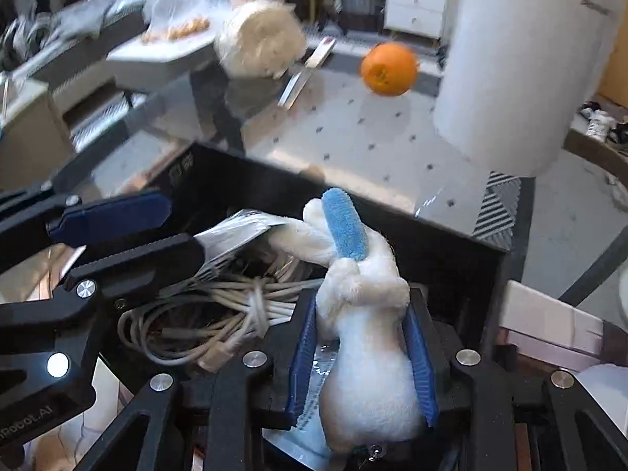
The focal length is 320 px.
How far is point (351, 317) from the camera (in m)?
0.104
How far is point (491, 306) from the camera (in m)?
0.107
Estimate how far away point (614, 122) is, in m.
1.163
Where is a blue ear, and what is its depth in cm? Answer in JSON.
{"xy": [346, 228], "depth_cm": 12.3}
